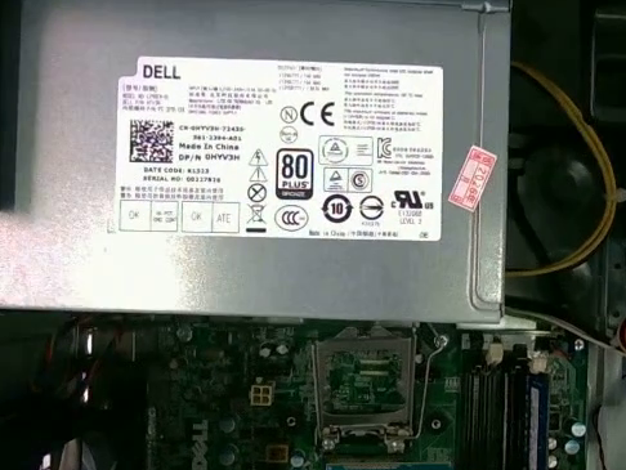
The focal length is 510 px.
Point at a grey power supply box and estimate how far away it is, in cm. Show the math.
Pixel: (233, 151)
Edges: (15, 141), (505, 157)
Size in the image = √((505 − 15)² + (157 − 141)²) = 490 px
Actual size ≈ 11.6 cm
Depth = focal length × actual size / size in the image = 510 × 11.6 / 490 = 12.1 cm
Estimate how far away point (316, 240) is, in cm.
12.2
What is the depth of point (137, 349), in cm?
23.4
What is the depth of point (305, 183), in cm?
12.1
